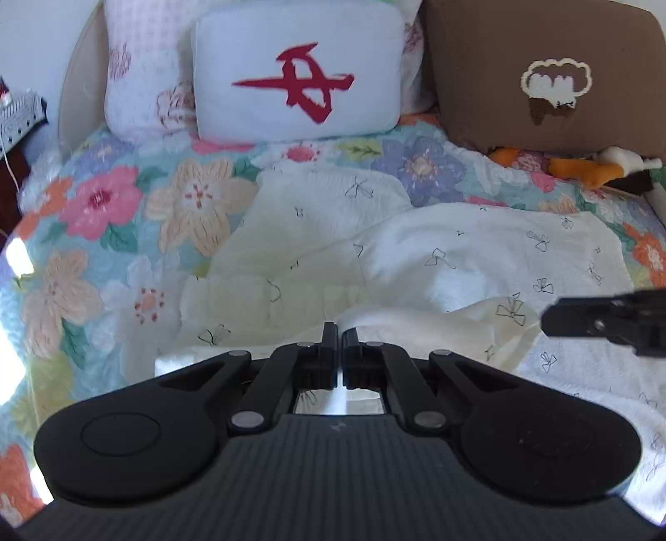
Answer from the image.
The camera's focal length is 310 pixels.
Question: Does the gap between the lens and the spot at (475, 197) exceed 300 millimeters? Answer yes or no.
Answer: Yes.

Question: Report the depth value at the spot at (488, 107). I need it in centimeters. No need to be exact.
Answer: Approximately 43 centimeters.

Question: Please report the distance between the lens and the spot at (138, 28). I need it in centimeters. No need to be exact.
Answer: Approximately 36 centimeters.

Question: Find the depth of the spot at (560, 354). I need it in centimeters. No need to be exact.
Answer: Approximately 25 centimeters.

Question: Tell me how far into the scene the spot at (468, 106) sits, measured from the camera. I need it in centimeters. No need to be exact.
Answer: Approximately 45 centimeters.

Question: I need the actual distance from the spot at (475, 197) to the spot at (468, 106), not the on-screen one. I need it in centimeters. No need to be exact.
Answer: Approximately 18 centimeters.

